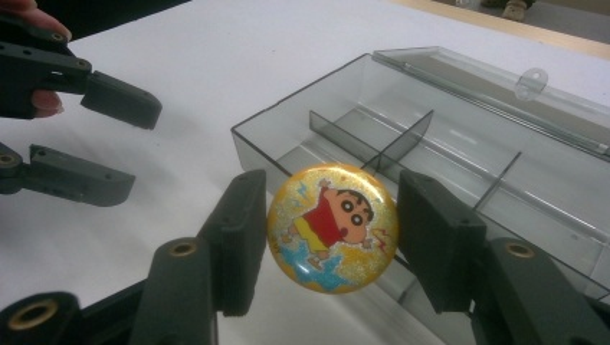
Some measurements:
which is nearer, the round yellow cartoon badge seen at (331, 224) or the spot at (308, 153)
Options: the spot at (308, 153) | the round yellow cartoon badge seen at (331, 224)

the round yellow cartoon badge seen at (331, 224)

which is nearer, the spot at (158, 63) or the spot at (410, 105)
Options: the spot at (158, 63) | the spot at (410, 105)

the spot at (410, 105)

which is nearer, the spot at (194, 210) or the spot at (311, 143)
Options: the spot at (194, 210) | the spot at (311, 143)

the spot at (194, 210)

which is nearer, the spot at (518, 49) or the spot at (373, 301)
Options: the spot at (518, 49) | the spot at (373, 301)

the spot at (373, 301)

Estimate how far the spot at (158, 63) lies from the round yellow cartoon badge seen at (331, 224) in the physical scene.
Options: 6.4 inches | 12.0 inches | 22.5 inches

12.0 inches

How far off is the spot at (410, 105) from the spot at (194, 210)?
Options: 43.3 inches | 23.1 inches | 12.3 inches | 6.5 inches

6.5 inches

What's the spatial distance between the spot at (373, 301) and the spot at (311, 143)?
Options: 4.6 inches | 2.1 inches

4.6 inches

